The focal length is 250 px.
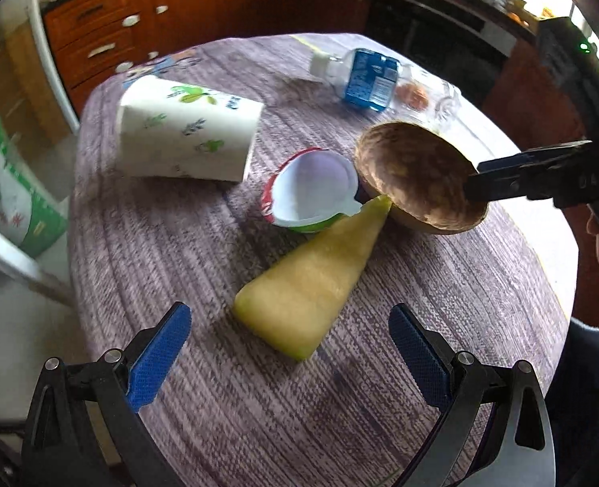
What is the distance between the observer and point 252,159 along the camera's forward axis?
0.174 metres

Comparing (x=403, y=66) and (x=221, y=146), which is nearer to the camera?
(x=221, y=146)

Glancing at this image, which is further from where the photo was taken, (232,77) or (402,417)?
(232,77)

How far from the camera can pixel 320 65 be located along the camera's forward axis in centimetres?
20.4

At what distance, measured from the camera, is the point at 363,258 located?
135 millimetres

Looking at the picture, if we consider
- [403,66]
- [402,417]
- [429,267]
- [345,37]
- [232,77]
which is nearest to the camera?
[402,417]

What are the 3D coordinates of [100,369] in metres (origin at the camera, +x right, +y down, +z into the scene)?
(-0.063, 0.041, 0.051)

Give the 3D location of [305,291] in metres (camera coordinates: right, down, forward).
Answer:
(0.003, 0.024, 0.119)

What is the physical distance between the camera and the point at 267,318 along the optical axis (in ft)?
0.360

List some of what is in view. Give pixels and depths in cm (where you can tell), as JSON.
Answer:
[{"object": "purple-grey mat", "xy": [254, 398], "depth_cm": 10.5}, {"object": "white paper cup", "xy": [186, 129], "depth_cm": 11.3}, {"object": "empty yogurt cup", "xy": [311, 194], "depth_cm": 13.4}, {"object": "plastic bottle", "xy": [359, 77], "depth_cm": 19.1}, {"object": "green-white bag", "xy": [10, 201]}, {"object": "yellow melon rind wedge", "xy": [311, 282], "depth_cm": 12.2}]

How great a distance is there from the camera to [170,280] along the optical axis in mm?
126

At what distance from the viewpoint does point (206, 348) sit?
0.371 feet

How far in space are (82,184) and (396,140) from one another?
0.266 metres

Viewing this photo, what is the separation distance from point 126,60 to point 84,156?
3.477 ft

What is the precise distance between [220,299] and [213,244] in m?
0.033

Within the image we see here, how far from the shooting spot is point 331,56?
199 millimetres

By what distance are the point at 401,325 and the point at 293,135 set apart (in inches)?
6.46

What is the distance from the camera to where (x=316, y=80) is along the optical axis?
24.0cm
